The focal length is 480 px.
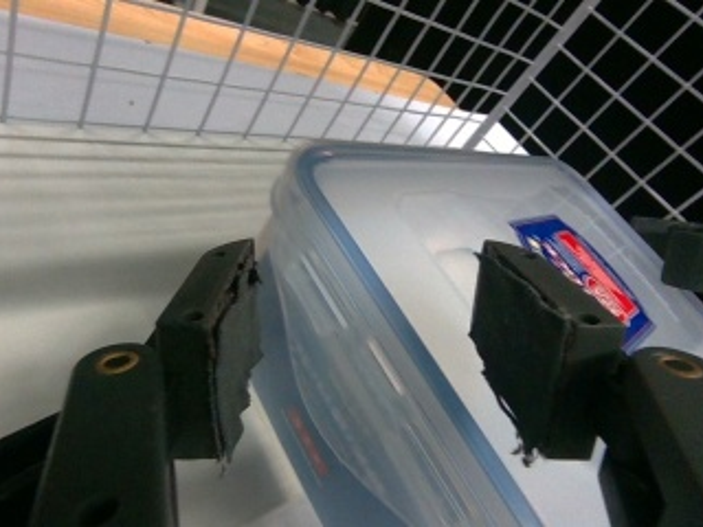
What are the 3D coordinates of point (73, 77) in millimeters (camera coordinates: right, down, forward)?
(-124, -83, 203)

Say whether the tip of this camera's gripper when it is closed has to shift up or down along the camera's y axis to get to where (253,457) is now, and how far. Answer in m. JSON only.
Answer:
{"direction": "down", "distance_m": 0.051}

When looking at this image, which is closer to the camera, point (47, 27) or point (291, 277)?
point (291, 277)

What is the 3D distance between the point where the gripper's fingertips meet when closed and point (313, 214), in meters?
0.025

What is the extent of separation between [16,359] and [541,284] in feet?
0.413

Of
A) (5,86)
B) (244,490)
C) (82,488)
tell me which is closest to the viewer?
(82,488)

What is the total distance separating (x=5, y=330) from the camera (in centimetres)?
11.9

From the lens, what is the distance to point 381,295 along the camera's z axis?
3.65 inches

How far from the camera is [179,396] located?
0.228 ft

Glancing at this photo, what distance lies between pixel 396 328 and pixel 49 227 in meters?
0.121

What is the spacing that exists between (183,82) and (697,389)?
0.265 metres

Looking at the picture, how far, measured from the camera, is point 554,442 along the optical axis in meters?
0.082

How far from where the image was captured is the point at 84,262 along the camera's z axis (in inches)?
5.67

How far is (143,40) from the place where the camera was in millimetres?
265

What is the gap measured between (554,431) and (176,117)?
0.713 ft

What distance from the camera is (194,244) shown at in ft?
0.567

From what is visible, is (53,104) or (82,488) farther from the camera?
(53,104)

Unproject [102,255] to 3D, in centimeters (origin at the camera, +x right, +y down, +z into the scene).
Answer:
(-8.1, -0.3, 14.9)

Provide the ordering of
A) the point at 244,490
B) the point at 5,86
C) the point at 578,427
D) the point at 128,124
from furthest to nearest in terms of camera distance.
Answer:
the point at 128,124
the point at 5,86
the point at 244,490
the point at 578,427

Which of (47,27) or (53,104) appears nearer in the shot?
(53,104)

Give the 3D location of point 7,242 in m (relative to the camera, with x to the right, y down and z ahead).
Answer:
(-0.103, -0.006, 0.134)

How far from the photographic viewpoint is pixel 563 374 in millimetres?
78

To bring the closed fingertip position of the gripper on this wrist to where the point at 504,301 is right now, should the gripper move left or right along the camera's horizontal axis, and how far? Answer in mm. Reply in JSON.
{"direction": "right", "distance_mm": 26}

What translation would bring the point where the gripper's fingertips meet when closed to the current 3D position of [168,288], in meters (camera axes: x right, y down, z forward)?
(-0.065, 0.002, 0.043)

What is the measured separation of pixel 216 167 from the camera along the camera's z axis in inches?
8.22

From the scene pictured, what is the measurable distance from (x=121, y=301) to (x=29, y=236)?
35 mm
